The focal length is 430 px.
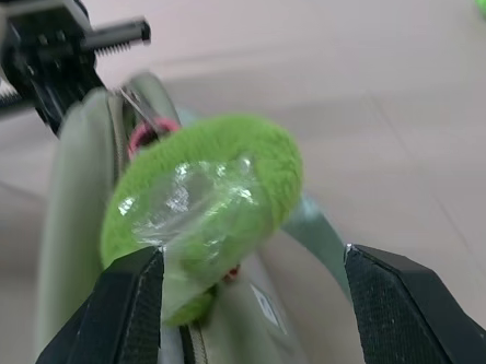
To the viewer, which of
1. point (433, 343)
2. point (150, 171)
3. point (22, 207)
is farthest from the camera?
point (22, 207)

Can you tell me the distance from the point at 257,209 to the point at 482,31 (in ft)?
1.438

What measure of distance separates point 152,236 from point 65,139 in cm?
7.0

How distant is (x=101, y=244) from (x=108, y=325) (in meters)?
0.067

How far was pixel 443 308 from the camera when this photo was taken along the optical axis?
0.071 meters

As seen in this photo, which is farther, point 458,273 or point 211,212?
point 458,273

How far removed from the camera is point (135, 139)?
15.4 cm

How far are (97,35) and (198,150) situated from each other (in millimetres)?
164

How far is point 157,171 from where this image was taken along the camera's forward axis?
124 mm

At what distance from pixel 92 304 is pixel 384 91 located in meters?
0.385

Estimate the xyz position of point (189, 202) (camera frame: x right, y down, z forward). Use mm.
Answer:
(-15, 6, 117)

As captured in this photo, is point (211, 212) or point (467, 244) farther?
point (467, 244)

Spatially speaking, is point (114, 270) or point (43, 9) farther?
point (43, 9)

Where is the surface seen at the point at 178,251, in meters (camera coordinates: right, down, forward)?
(-0.018, 0.019, 0.114)

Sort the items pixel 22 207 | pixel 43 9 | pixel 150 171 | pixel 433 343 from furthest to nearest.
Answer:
pixel 22 207
pixel 43 9
pixel 150 171
pixel 433 343

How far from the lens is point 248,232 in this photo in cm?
11.0

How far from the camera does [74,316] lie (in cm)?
6.9

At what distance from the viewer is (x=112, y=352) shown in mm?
61

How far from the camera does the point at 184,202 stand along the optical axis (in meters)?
0.118

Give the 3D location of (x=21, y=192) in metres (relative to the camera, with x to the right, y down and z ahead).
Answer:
(-0.203, 0.009, 0.380)

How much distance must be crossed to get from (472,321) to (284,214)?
53 millimetres

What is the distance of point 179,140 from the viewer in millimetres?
126

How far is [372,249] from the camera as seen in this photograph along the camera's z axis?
0.099 metres
